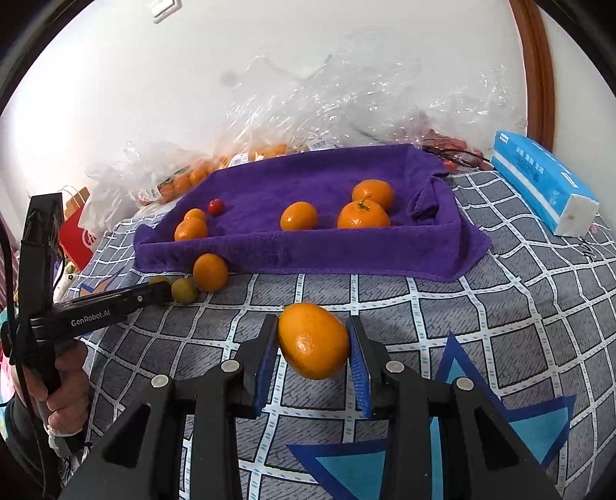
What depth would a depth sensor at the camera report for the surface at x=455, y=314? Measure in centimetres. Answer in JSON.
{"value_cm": 12.7}

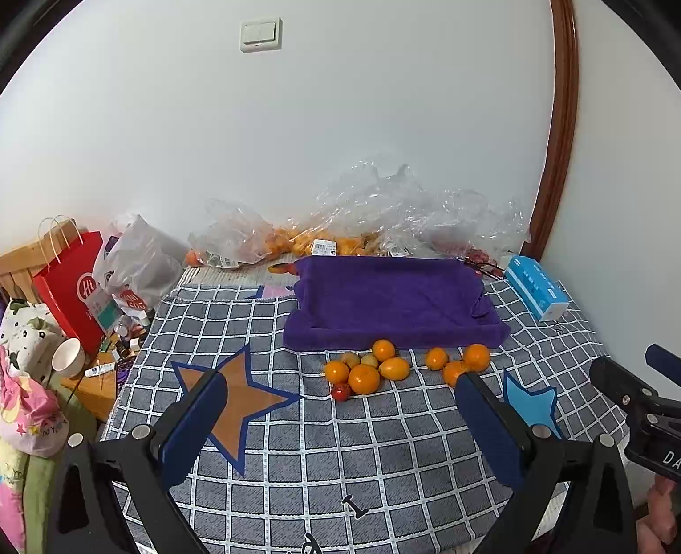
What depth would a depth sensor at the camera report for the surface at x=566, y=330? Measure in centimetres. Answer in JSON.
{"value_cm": 41.8}

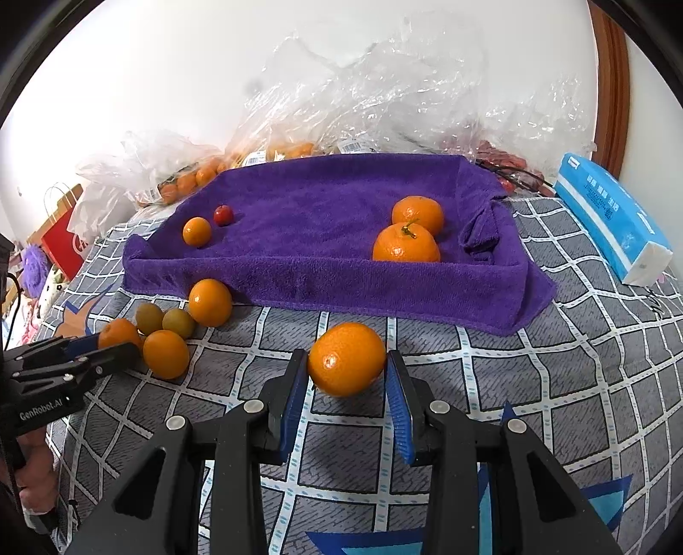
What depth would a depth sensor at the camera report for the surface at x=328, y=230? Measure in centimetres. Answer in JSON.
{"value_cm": 22.7}

